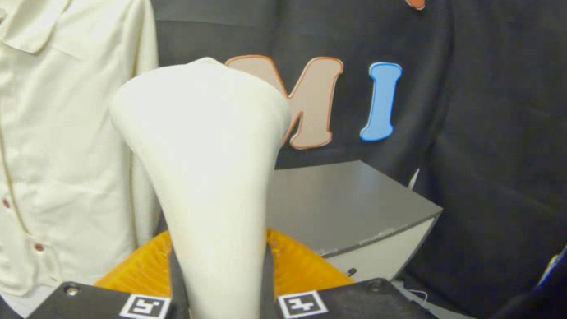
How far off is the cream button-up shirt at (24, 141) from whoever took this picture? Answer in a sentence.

That's 200 millimetres.

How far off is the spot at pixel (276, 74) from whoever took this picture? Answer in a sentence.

That's 663 millimetres.

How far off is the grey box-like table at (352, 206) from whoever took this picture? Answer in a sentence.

That's 511 millimetres.

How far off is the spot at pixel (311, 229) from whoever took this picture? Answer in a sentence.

That's 431 millimetres.

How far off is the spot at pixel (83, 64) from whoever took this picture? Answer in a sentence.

That's 204 millimetres.

